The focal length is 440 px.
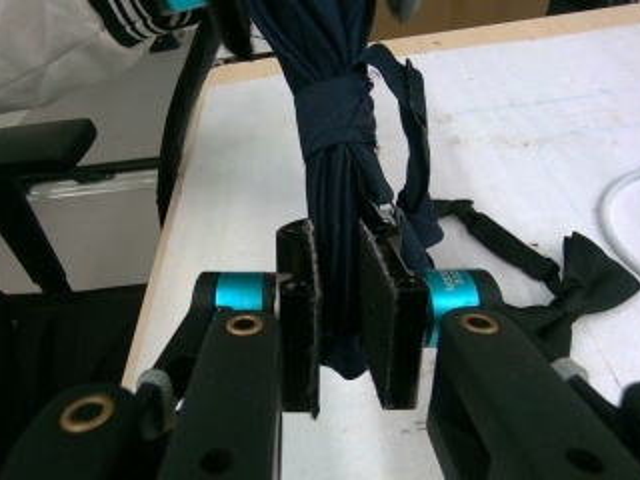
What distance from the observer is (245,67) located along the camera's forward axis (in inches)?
21.49

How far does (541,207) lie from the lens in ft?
1.053

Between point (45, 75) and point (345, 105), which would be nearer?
point (345, 105)

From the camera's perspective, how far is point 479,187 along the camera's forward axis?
1.121ft

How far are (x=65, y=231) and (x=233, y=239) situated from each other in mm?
1342

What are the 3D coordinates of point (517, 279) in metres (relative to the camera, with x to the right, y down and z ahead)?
(0.121, 0.024, 0.277)

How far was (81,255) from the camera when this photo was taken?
1320 millimetres

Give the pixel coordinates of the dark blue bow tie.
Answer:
(583, 281)

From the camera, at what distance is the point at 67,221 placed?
4.735 feet

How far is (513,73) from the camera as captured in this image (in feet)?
1.494

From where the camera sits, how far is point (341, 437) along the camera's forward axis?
8.73 inches

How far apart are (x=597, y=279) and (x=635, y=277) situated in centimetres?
2.5

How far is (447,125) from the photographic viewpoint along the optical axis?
15.92 inches

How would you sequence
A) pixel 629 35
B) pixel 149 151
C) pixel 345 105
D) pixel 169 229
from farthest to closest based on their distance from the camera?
pixel 149 151 → pixel 629 35 → pixel 169 229 → pixel 345 105

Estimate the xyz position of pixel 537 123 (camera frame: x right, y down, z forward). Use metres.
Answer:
(0.188, -0.102, 0.391)

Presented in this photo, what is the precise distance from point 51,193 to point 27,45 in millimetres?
1543

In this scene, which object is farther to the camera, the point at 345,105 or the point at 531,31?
the point at 531,31

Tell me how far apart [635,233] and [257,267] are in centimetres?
25.1
